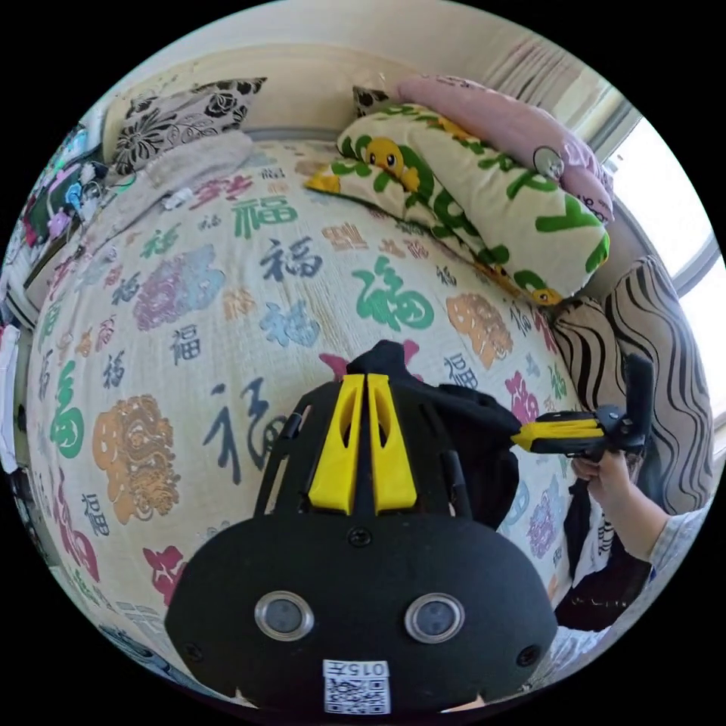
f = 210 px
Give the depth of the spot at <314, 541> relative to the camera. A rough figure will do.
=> 4cm
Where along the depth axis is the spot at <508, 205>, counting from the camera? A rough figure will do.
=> 33cm
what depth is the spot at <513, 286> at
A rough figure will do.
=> 45cm
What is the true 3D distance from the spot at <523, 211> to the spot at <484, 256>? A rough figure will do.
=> 16cm
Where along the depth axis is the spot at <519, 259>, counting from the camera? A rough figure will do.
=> 38cm
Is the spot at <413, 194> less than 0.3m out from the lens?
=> no
